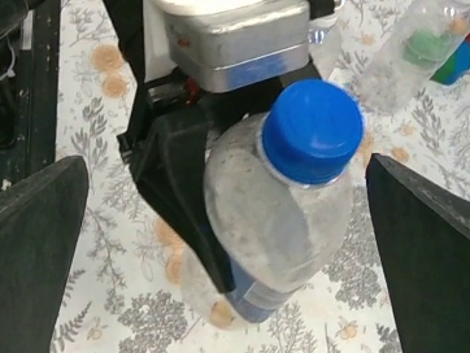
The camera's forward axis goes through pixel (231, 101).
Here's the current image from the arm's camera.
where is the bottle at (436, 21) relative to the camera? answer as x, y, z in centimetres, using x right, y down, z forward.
(20.0, -7.9, 49.6)

